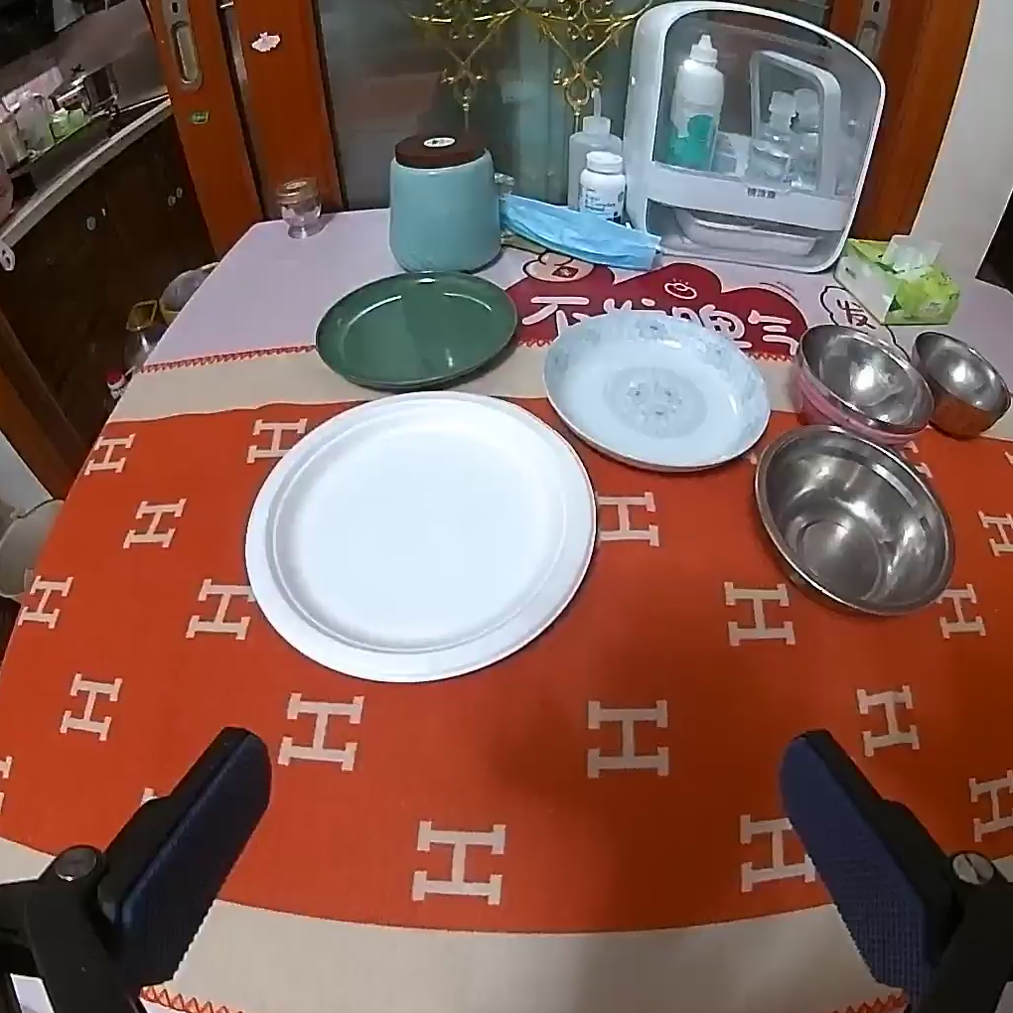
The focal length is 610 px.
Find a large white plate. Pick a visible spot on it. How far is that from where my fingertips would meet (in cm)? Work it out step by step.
Where the fingertips would meet: pixel (517, 721), depth ~ 13.1 cm
Large white plate: pixel (420, 536), depth ~ 39.8 cm
Forward = object depth - fingertip depth = 39.8 - 13.1 = 26.7 cm
Right of the fingertips ~ -6.4 cm
Down from the fingertips ~ -5.1 cm
Straight-line distance = sqrt(forward**2 + right**2 + down**2) = sqrt(26.7**2 + (-6.4)**2 + (-5.1)**2) = 27.9 cm
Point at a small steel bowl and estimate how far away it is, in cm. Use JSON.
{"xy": [971, 392], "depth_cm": 44.9}
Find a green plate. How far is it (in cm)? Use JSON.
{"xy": [409, 330], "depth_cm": 51.6}
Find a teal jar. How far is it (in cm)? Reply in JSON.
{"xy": [442, 178], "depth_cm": 48.3}
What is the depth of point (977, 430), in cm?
44.0
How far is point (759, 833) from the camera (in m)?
0.297
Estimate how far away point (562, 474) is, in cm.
40.7
